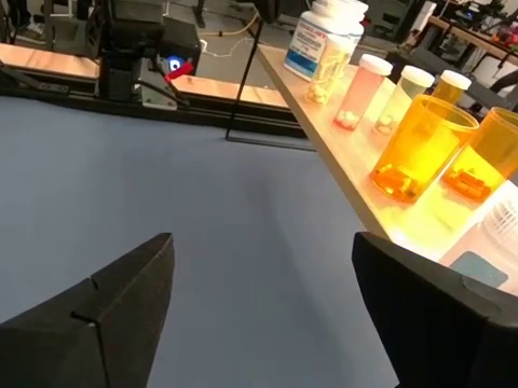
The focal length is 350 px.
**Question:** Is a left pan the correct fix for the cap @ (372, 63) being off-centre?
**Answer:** no

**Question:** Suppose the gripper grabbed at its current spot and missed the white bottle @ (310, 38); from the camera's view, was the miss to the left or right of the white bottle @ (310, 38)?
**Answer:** left

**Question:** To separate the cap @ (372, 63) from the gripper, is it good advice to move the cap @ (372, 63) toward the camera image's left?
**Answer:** no

